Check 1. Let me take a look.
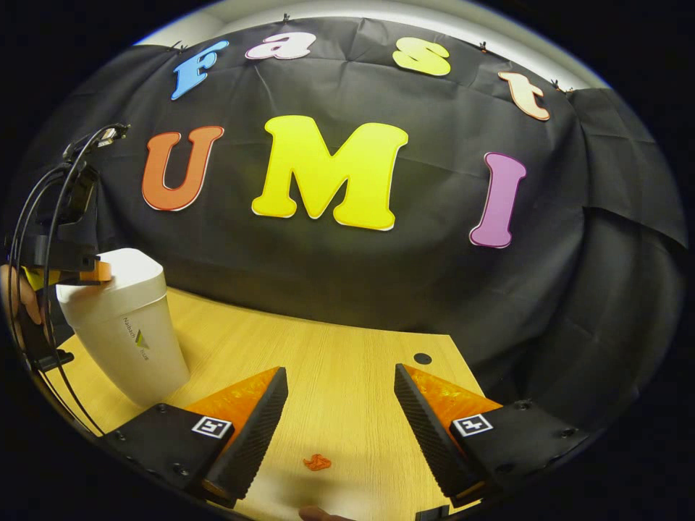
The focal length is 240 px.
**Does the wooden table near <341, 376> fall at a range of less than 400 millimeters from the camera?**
no

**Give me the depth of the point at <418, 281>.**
631 millimeters

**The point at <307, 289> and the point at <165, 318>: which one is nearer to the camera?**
the point at <165, 318>

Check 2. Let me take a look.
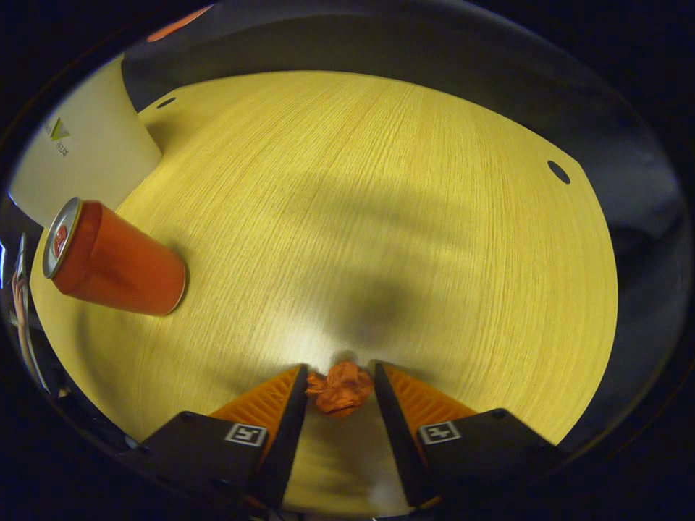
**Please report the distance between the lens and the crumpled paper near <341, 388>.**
106 millimeters

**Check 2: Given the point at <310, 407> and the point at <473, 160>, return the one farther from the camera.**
the point at <473, 160>

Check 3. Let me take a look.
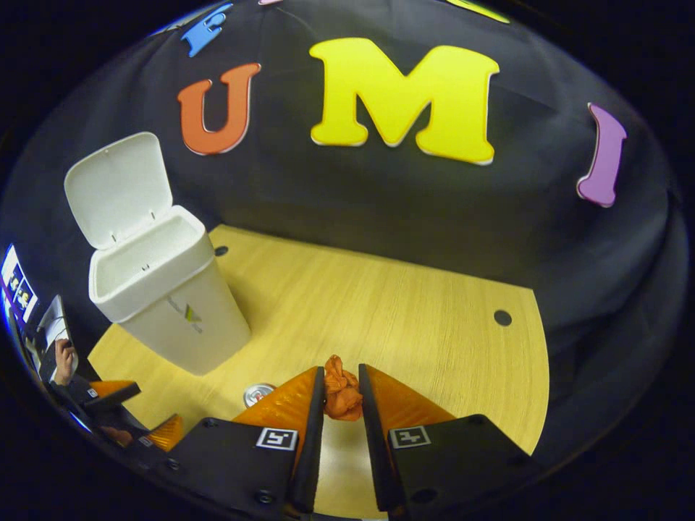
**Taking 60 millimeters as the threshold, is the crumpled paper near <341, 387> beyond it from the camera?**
yes

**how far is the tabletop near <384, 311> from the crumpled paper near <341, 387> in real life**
415 millimeters

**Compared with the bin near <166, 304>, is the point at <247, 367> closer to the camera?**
no

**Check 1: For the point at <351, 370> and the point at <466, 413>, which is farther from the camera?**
the point at <351, 370>

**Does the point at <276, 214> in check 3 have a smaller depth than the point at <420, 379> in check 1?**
no

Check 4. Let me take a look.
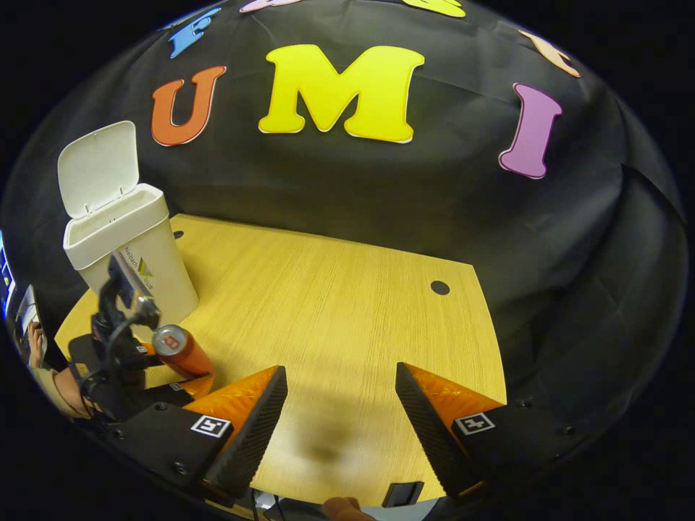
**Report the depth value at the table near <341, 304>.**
517 millimeters

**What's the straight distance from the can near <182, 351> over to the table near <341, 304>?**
365 millimeters

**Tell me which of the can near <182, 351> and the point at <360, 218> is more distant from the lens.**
the point at <360, 218>

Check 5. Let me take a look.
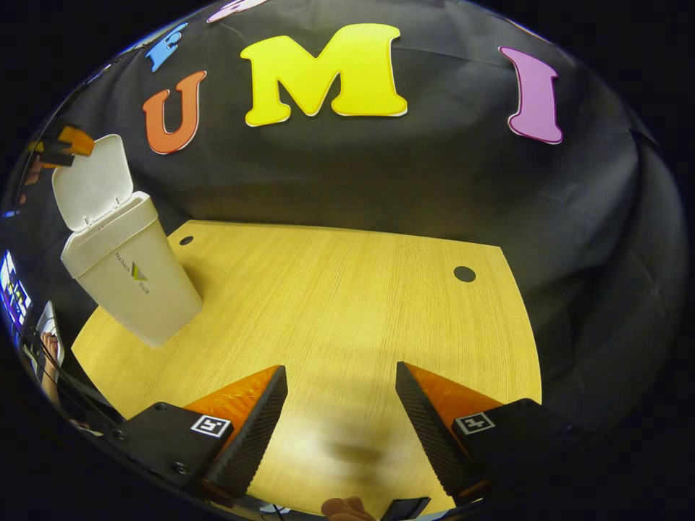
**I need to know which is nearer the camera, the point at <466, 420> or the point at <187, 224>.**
the point at <466, 420>

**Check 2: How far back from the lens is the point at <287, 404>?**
81 millimeters

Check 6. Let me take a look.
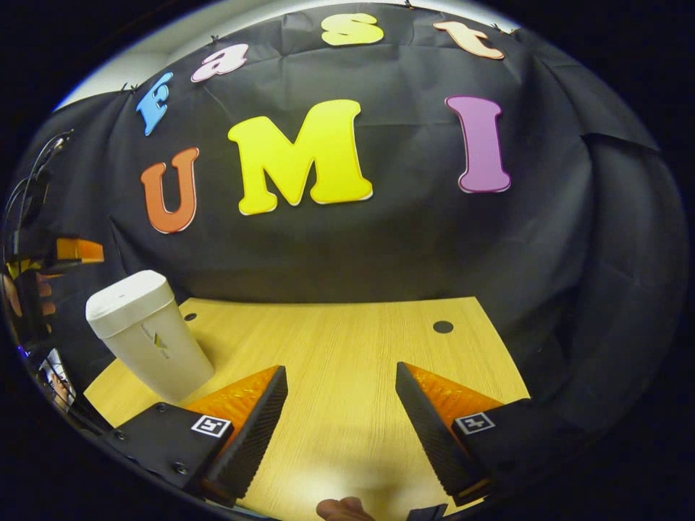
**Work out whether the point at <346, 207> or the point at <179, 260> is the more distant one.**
the point at <179, 260>

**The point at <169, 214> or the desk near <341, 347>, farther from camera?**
the point at <169, 214>

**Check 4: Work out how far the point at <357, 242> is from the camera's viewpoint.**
732 millimeters

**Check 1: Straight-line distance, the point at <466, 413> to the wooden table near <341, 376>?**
482 millimeters

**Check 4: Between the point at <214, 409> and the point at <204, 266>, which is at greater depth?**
the point at <204, 266>

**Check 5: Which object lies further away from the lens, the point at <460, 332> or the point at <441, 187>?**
the point at <441, 187>

